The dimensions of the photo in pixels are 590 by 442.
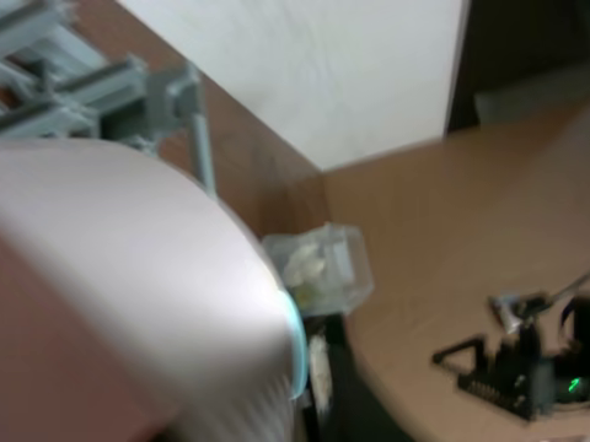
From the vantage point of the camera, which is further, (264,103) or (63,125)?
(264,103)

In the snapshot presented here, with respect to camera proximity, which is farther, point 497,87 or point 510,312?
point 497,87

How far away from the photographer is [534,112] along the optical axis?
1055 mm

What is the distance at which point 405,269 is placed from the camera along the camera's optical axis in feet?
3.581

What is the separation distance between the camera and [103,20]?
14.38 inches

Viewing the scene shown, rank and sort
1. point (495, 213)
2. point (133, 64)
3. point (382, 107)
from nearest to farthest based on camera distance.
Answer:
point (133, 64)
point (382, 107)
point (495, 213)

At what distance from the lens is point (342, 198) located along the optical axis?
3.835 ft

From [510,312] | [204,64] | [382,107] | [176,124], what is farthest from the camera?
[382,107]

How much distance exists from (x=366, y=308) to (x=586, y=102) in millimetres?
776

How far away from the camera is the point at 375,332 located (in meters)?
1.092

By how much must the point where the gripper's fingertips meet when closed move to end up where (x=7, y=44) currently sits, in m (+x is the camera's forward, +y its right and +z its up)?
(0.097, -0.139, 0.121)

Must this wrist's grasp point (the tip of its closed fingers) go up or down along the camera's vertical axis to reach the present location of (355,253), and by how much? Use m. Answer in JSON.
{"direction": "down", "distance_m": 0.035}

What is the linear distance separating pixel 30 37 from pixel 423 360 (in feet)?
3.529

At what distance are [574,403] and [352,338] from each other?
677 mm

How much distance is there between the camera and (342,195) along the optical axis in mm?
1170

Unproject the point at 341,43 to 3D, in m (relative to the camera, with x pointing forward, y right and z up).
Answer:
(0.558, 0.064, 0.248)

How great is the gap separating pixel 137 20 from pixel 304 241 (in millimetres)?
356

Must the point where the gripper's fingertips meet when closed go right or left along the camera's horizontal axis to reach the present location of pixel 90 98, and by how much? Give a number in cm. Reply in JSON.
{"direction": "left", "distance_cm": 12.3}

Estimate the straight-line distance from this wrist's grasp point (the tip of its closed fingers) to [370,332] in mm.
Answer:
1058

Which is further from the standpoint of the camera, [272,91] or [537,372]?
[272,91]

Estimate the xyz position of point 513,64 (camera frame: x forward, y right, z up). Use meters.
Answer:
(0.961, 0.523, 0.376)

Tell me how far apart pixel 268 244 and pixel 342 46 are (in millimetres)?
306

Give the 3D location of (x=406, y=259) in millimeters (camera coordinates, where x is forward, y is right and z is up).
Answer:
(1094, 302, -105)

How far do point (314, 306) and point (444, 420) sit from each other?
64.3 centimetres

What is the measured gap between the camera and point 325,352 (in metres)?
0.751

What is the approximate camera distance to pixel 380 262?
43.78 inches

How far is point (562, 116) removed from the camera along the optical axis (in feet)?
3.389
